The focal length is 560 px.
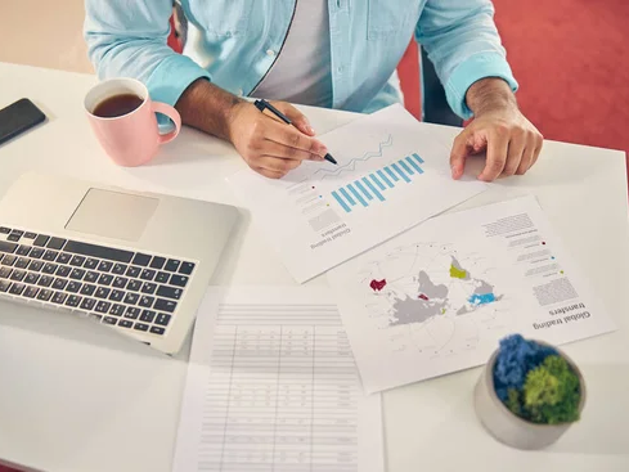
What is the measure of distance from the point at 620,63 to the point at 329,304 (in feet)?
6.18

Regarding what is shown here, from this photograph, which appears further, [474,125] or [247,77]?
[247,77]

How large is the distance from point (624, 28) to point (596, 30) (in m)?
0.11

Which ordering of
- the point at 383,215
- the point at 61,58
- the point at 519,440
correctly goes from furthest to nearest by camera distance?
the point at 61,58
the point at 383,215
the point at 519,440

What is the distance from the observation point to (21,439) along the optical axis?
1.90 feet

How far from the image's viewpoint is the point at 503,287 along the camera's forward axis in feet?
2.24

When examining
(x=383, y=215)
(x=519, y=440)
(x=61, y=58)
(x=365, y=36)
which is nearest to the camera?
(x=519, y=440)

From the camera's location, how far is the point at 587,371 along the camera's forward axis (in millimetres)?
626

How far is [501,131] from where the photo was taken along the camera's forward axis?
78 cm

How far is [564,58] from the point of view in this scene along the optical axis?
6.69ft

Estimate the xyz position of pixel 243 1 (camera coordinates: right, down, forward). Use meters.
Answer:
(-0.11, -0.37, 0.87)

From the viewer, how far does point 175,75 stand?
845 millimetres

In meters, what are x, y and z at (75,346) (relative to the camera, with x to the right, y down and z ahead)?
(-0.28, 0.13, 0.64)

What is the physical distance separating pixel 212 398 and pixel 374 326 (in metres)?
0.20

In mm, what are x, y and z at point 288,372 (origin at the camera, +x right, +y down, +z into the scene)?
(-29, 153, 623)

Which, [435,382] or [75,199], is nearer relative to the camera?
[435,382]

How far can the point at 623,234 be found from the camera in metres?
0.74

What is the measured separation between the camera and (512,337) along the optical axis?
528 millimetres

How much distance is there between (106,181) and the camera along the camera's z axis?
0.78m

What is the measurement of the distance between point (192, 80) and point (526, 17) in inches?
69.6

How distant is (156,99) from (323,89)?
0.36 metres

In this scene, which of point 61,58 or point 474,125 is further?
point 61,58

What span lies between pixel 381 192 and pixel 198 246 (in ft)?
0.86
